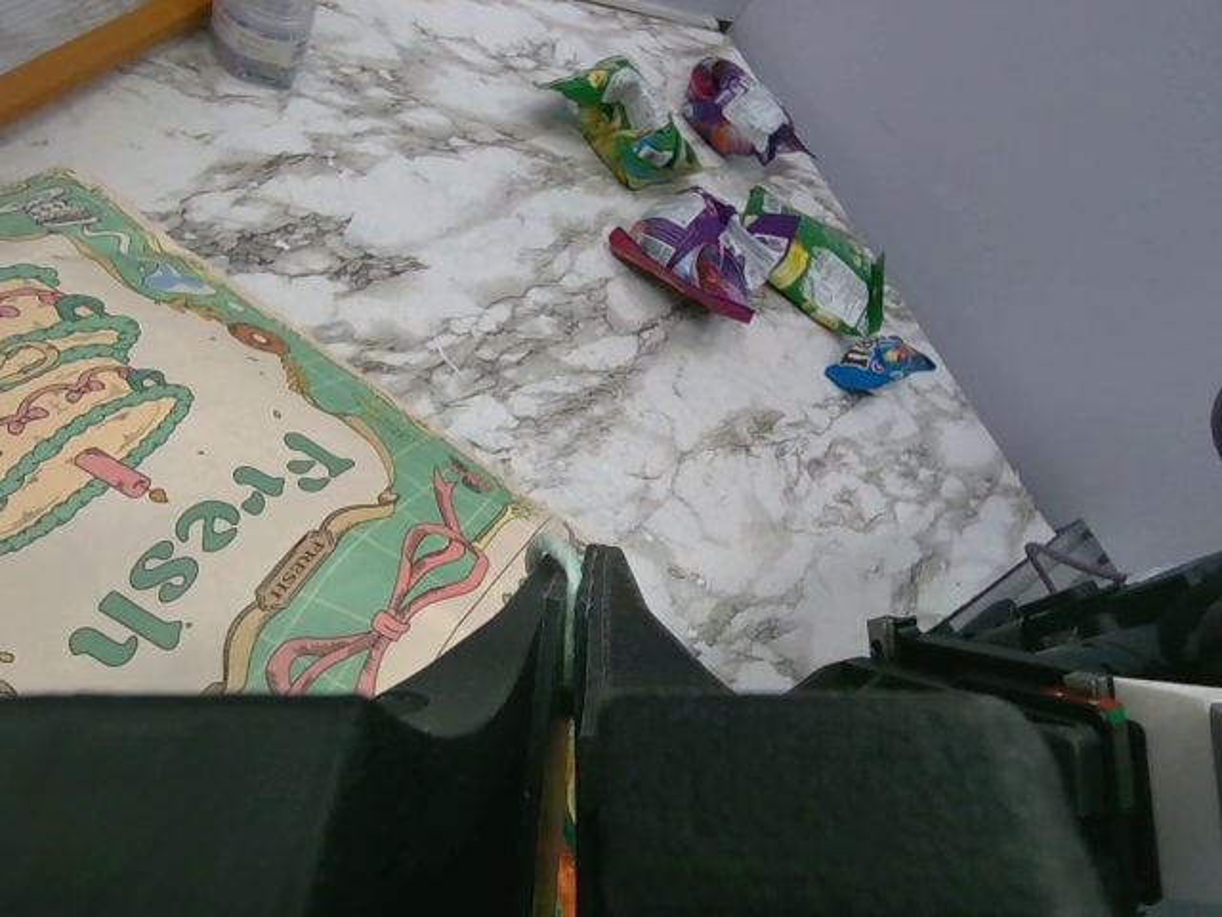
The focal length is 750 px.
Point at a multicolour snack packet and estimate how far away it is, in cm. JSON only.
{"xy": [631, 128], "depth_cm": 61.8}
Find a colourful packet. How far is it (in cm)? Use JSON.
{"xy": [825, 272], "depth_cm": 70.9}
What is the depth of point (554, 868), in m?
0.079
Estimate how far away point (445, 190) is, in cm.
54.1
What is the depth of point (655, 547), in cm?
48.7
